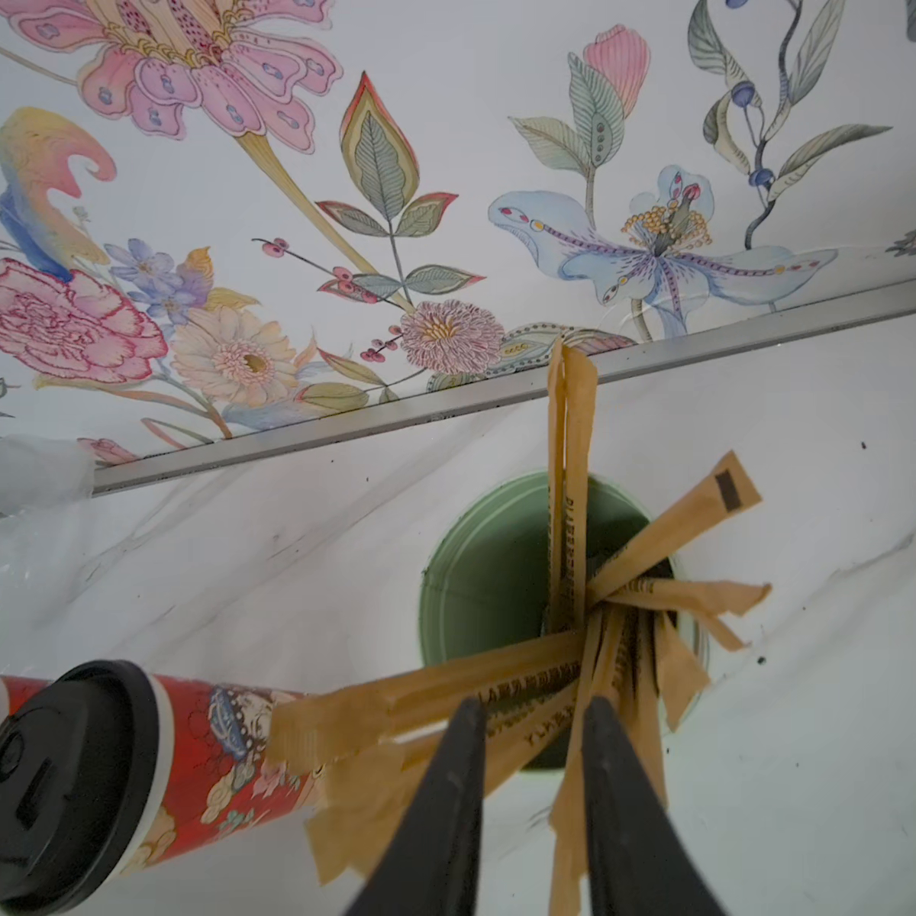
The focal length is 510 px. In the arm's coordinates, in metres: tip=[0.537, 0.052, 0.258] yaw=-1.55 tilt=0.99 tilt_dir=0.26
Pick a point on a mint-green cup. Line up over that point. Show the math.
Mint-green cup: at (467, 570)
Spot straight below the gripper: (671, 731)
Error right in the image ≈ -0.066 m
Error up in the image ≈ 0.057 m
Image right, in the arm's axes = (cos(yaw), sin(yaw)) = (cos(-1.55), sin(-1.55)) = (0.021, -1.000)
Image up, in the arm's axes = (-sin(yaw), cos(yaw)) = (1.000, 0.021)
Move = error right × image right + error up × image up = -0.066 × (0.021, -1.000) + 0.057 × (1.000, 0.021) = (0.056, 0.067) m
New position = tip + move = (0.537, 0.052) + (0.056, 0.067) = (0.593, 0.119) m
Distance to move = √(0.056² + 0.067²) = 0.087 m
Already lined up (within 0.02 m)? 0.087 ≥ 0.02, so no
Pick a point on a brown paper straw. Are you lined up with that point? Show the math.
Brown paper straw: at (722, 494)
Spot straight below the gripper: (671, 731)
Error right in the image ≈ 0.041 m
Error up in the image ≈ 0.054 m
Image right, in the arm's axes = (cos(yaw), sin(yaw)) = (cos(-1.55), sin(-1.55)) = (0.021, -1.000)
Image up, in the arm's axes = (-sin(yaw), cos(yaw)) = (1.000, 0.021)
Move = error right × image right + error up × image up = 0.041 × (0.021, -1.000) + 0.054 × (1.000, 0.021) = (0.055, -0.040) m
New position = tip + move = (0.537, 0.052) + (0.055, -0.040) = (0.592, 0.012) m
Distance to move = √(0.055² + (-0.040)²) = 0.068 m
Lined up (within 0.02 m)? 0.068 ≥ 0.02, so no
